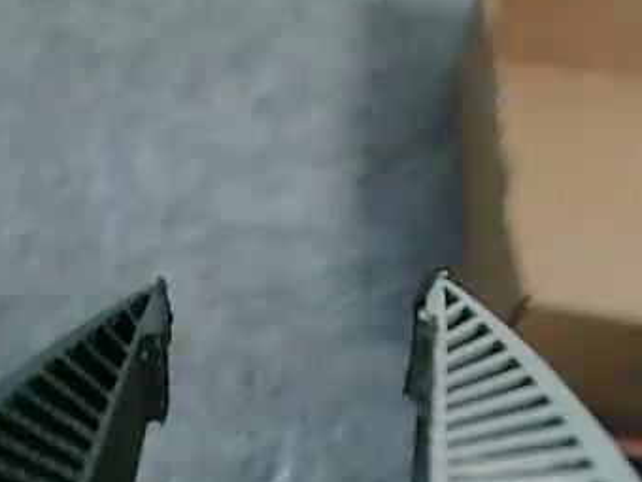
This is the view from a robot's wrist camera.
The point at (x=89, y=218) is less than 4 inches from camera, true? True or false? -> False
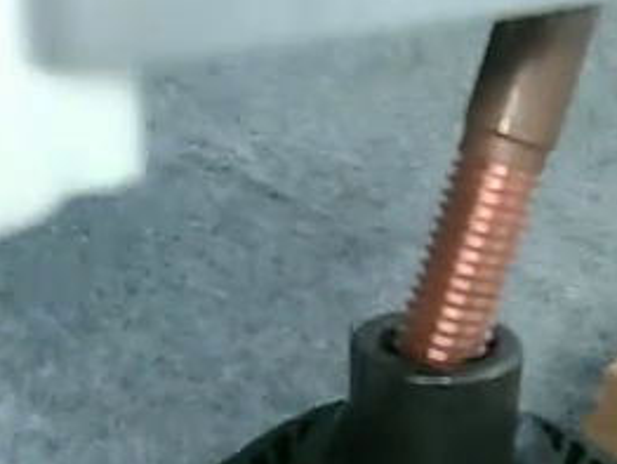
The point at (x=462, y=3) is less than 4 inches from camera, true? True or false? -> True
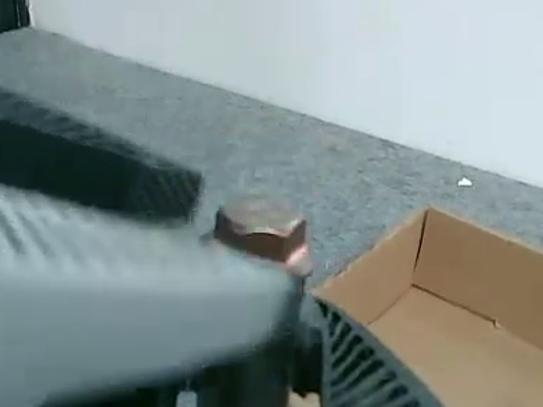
The black sleeve at (x=241, y=395) is less than 3 inches from camera, true? True or false? -> False
